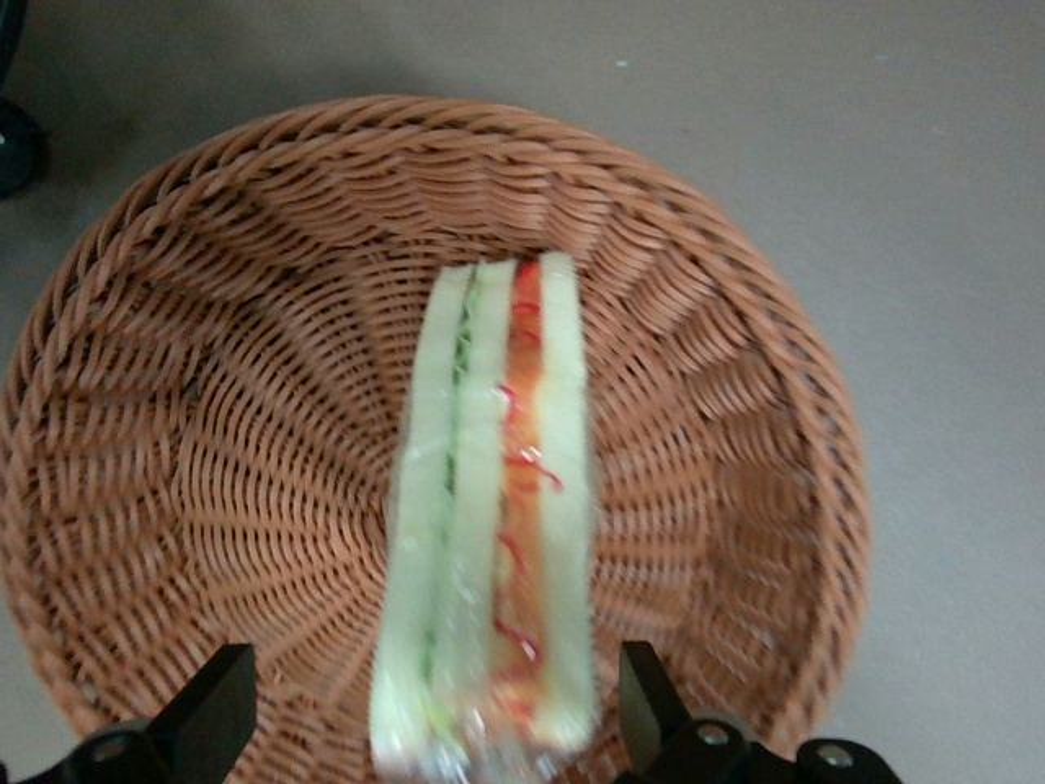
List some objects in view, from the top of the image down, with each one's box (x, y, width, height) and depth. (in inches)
brown wicker basket: [0, 96, 869, 686], 9.4 in
wrapped sandwich: [371, 253, 227, 528], 6.2 in

